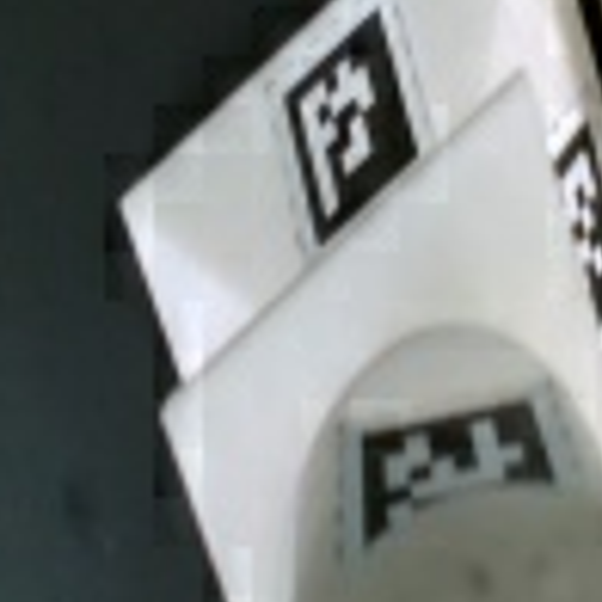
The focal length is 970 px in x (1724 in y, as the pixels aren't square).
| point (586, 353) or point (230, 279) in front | point (586, 353) |
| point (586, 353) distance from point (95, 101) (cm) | 10 |
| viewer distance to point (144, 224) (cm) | 18 |
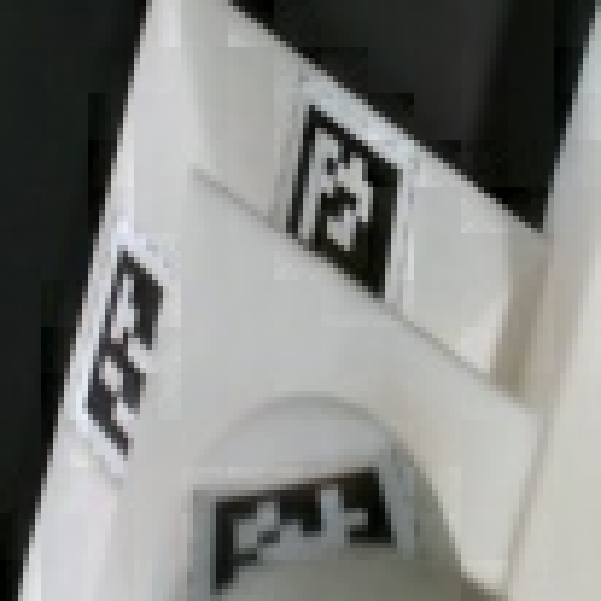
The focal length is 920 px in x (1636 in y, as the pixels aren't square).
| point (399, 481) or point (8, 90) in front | point (399, 481) |
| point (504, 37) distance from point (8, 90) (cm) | 10 |
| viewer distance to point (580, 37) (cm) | 19 |
